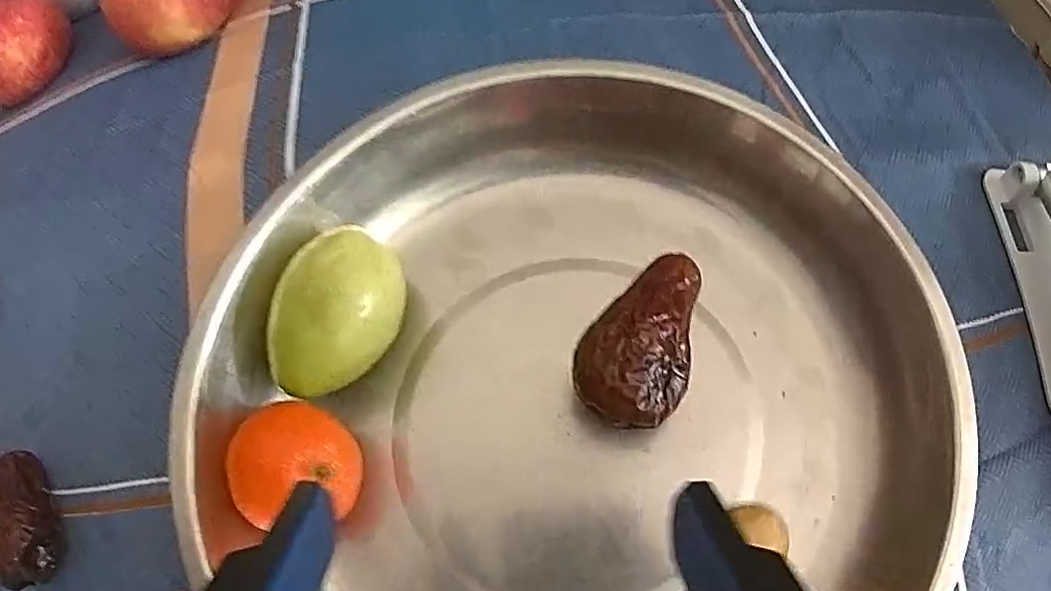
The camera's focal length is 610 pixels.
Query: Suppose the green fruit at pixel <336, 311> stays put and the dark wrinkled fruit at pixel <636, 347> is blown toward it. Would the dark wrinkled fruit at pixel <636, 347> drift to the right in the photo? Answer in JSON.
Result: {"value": "no"}
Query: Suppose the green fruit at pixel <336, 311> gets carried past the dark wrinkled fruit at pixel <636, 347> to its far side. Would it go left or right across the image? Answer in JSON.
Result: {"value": "right"}
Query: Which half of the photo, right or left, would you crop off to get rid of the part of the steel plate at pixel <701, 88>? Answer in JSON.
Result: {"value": "right"}
